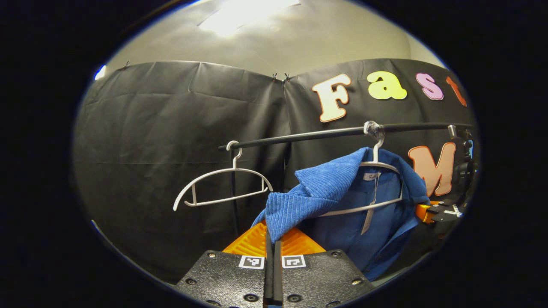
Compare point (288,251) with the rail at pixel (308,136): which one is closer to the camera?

point (288,251)

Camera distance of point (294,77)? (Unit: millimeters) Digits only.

919

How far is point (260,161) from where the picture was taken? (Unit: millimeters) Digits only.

738

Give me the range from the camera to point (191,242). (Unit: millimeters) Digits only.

417

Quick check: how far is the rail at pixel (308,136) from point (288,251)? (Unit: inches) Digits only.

9.7

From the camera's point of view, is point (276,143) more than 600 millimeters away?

No

